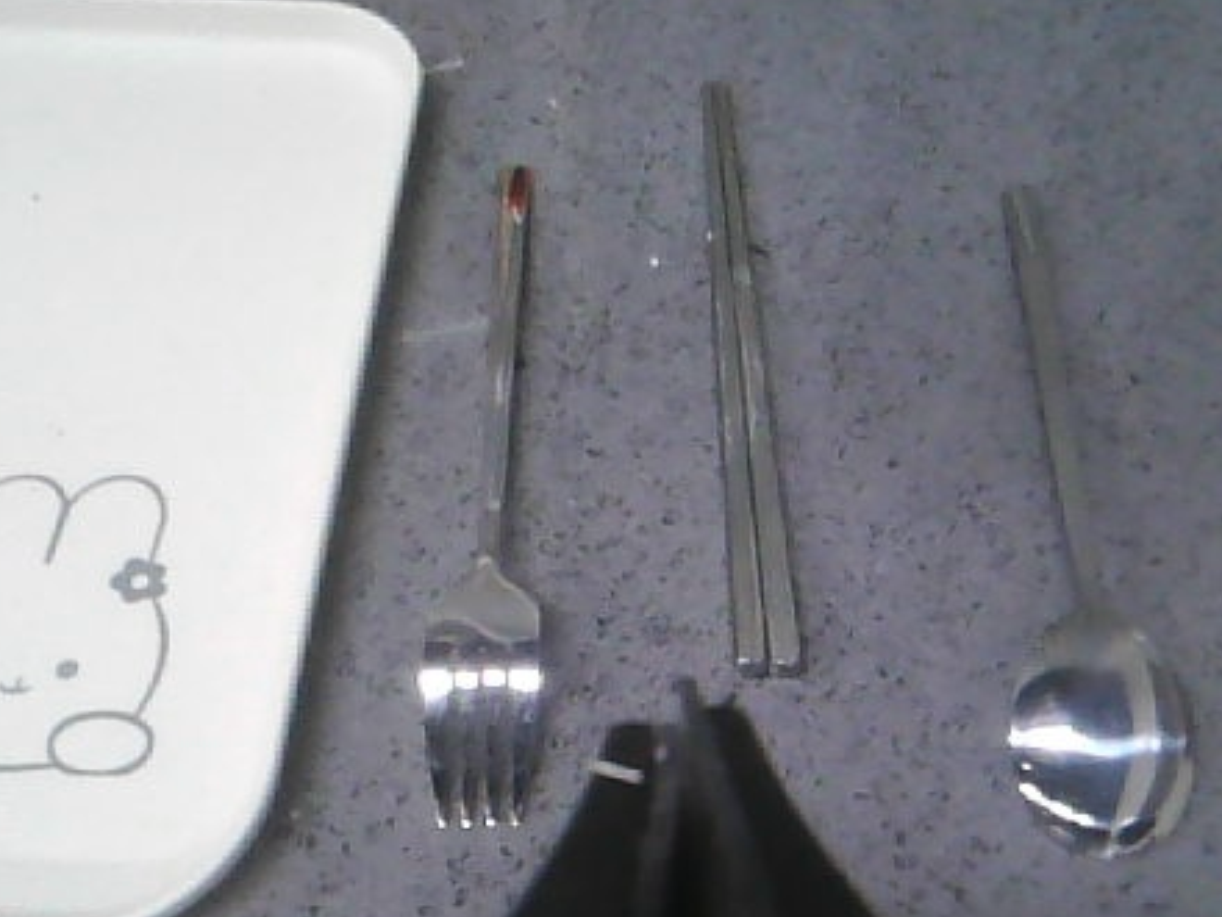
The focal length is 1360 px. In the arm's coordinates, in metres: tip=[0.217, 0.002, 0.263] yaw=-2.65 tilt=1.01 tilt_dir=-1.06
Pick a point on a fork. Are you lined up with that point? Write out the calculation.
Fork: at (479, 676)
Spot straight below the gripper: below the picture
Error right in the picture ~ -0.048 m
Error up in the picture ~ 0.090 m
Picture right, in the arm's axes = (cos(yaw), sin(yaw)) = (cos(-2.65), sin(-2.65)) = (-0.882, -0.472)
Picture up, in the arm's axes = (-sin(yaw), cos(yaw)) = (0.472, -0.882)
Move = error right * picture right + error up * picture up = -0.048 * (-0.882, -0.472) + 0.090 * (0.472, -0.882) = (0.085, -0.057) m
Goal = tip + move = (0.217, 0.002) + (0.085, -0.057) = (0.302, -0.055) m
Distance to move = sqrt(0.085**2 + (-0.057)**2) = 0.102 m
Lined up (within 0.02 m)? 0.102 >= 0.02, so no
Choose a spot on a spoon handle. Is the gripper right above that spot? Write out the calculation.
Spoon handle: at (1034, 270)
Spot straight below the gripper: below the picture
Error right in the picture ~ 0.089 m
Error up in the picture ~ 0.206 m
Picture right, in the arm's axes = (cos(yaw), sin(yaw)) = (cos(-2.65), sin(-2.65)) = (-0.882, -0.472)
Picture up, in the arm's axes = (-sin(yaw), cos(yaw)) = (0.472, -0.882)
Move = error right * picture right + error up * picture up = 0.089 * (-0.882, -0.472) + 0.206 * (0.472, -0.882) = (0.019, -0.224) m
Goal = tip + move = (0.217, 0.002) + (0.019, -0.224) = (0.236, -0.222) m
Distance to move = sqrt(0.019**2 + (-0.224)**2) = 0.225 m
Lined up (within 0.02 m)? 0.225 >= 0.02, so no
